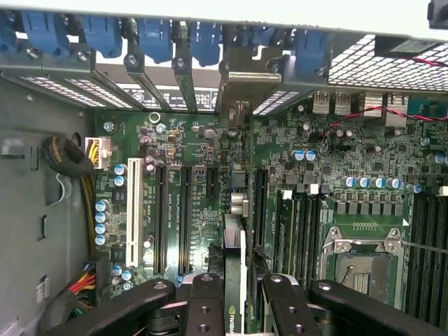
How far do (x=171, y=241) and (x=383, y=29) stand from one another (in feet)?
0.66

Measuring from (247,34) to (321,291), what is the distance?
0.10 meters

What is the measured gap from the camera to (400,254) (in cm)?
24.4

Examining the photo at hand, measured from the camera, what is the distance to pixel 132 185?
0.21m

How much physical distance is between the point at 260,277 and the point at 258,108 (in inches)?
4.63

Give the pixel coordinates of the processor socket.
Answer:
(360, 262)

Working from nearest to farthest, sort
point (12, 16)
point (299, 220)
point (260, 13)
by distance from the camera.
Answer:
point (260, 13) < point (12, 16) < point (299, 220)

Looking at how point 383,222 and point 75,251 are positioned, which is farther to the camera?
point 383,222

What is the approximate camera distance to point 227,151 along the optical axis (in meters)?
0.23

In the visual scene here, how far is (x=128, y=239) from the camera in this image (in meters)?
0.21

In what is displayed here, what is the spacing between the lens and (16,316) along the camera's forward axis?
0.483 ft

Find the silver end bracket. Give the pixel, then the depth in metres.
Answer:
(238, 84), 0.124 metres

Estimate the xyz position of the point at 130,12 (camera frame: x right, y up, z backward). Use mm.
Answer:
(-26, 44, -76)

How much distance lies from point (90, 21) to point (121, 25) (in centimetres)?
1.2

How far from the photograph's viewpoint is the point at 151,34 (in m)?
0.10

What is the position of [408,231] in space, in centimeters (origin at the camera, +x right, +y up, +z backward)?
(16.6, -5.5, -24.5)

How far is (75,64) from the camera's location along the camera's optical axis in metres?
0.11

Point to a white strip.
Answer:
(132, 211)

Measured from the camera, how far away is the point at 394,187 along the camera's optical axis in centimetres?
23.2

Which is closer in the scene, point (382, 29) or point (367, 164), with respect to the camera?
point (382, 29)

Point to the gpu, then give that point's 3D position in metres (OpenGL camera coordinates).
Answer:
(235, 241), at (0.006, -0.035, -0.138)
